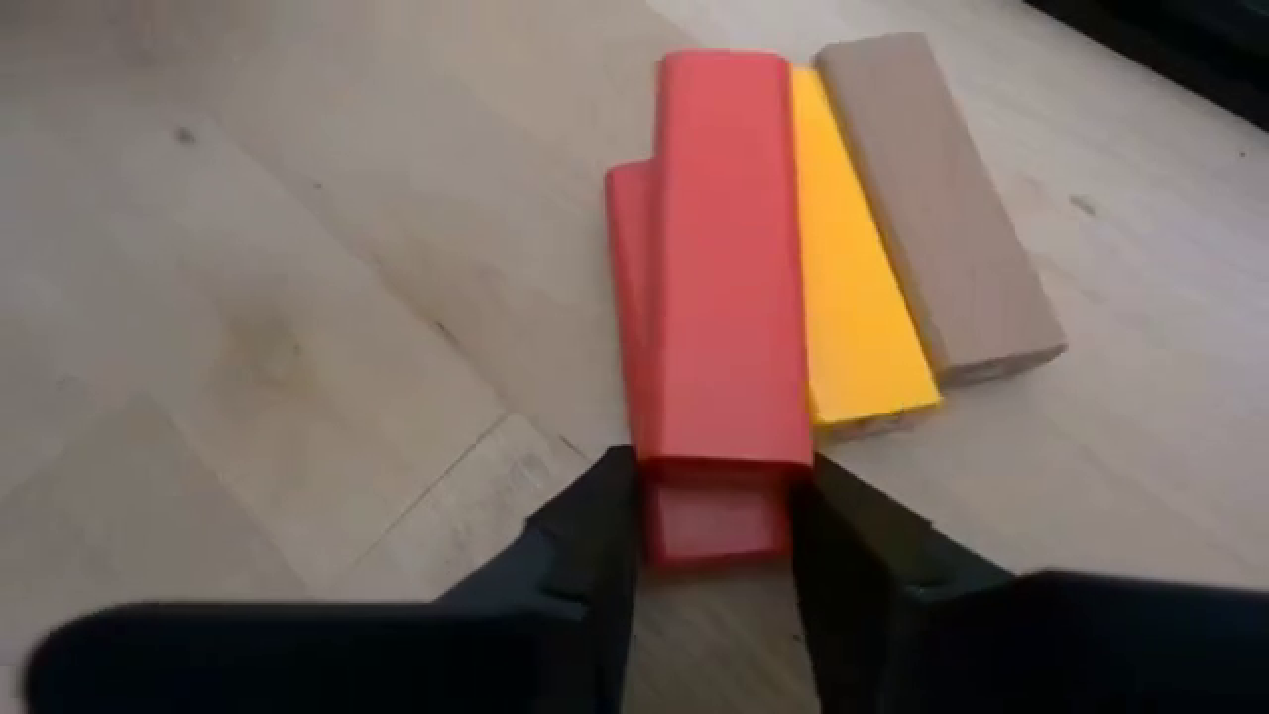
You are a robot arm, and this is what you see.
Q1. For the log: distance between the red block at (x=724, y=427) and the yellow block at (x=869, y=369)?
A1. 3.4cm.

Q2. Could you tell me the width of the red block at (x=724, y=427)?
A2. 2.3cm.

